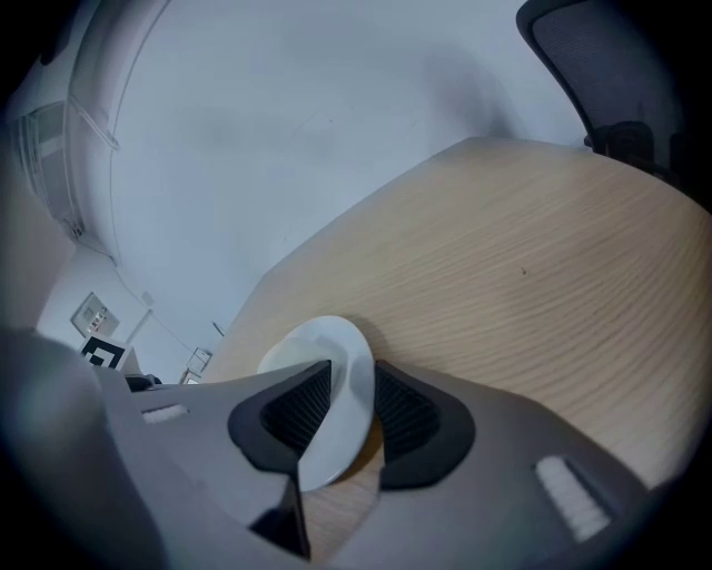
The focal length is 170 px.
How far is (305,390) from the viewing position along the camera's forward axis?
79 millimetres

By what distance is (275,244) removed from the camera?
595 mm

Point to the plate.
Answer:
(324, 347)

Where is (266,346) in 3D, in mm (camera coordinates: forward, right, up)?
(280, -165, -122)

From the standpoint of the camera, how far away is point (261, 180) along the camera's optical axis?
447 millimetres

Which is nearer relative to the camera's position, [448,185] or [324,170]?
[448,185]

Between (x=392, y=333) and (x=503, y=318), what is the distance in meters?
0.09

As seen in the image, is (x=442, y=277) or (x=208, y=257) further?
(x=208, y=257)

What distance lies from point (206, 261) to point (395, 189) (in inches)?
35.24

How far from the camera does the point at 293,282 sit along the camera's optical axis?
395 millimetres

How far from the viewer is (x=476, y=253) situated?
13.5 centimetres

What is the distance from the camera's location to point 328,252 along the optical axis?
365 millimetres

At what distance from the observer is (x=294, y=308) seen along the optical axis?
0.989 ft

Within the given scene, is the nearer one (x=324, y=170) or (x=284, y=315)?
(x=284, y=315)

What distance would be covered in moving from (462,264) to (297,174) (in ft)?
1.64

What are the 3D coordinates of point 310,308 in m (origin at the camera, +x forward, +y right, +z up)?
(0.262, -0.071, -0.045)

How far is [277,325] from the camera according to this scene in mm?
303

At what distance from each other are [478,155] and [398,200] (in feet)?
0.61
